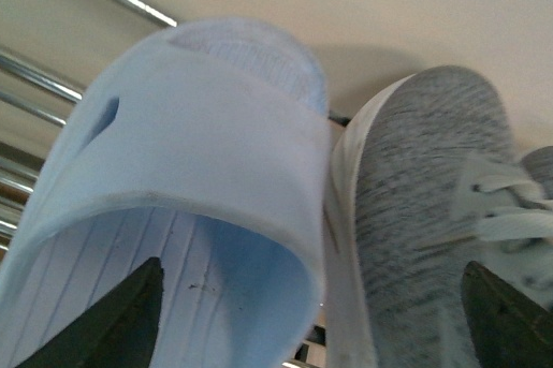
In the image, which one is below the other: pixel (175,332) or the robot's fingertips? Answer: pixel (175,332)
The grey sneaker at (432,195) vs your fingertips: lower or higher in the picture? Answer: higher
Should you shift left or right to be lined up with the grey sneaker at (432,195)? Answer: right
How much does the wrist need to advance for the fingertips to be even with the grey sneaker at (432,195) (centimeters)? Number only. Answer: 6.0
